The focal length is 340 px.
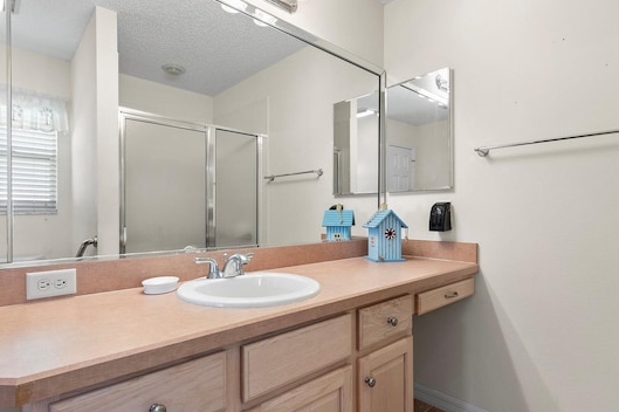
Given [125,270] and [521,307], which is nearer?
[125,270]

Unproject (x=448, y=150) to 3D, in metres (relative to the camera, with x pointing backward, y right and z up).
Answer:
(-1.89, 0.75, 0.30)

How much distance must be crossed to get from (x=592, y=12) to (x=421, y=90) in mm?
760

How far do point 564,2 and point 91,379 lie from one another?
2131 mm

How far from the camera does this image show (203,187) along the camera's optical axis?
1.36 meters

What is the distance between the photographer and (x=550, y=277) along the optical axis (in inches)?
60.9

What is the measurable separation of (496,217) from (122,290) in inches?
66.3

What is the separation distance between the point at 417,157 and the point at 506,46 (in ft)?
2.18

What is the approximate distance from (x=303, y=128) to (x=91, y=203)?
106cm

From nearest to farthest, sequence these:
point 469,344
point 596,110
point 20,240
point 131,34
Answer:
1. point 20,240
2. point 131,34
3. point 596,110
4. point 469,344

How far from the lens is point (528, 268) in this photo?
1613 mm

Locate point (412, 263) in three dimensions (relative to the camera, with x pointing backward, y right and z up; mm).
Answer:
(-1765, 528, -302)

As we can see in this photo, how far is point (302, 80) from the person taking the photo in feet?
5.90

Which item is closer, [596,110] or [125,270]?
[125,270]

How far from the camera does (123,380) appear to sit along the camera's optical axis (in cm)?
63

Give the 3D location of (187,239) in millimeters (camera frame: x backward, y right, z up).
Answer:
(-1324, -487, -134)

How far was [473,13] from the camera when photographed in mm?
1833

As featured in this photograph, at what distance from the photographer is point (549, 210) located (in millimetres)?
1548

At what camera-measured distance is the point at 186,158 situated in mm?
1323

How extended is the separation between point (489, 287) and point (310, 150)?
1.15 metres

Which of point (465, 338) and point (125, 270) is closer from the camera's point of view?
point (125, 270)

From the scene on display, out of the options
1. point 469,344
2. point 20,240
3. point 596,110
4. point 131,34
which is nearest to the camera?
point 20,240

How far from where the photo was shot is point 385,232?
6.08 ft
